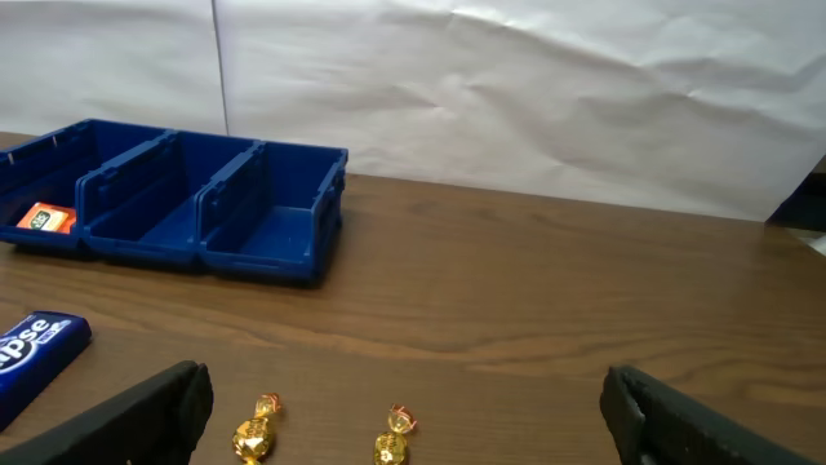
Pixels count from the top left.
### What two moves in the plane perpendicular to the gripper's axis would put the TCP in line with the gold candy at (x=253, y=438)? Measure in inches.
3.7 inches left; 5.7 inches down.

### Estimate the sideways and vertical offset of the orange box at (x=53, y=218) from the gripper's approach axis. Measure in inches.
13.1 inches left; 3.7 inches down.

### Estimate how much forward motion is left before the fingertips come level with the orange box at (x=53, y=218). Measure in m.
About 0.267 meters.

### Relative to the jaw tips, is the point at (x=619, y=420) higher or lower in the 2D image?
Lower.

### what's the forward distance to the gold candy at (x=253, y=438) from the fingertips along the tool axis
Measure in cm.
About 8.5 centimeters.

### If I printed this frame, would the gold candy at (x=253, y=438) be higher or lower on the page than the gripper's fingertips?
Lower.

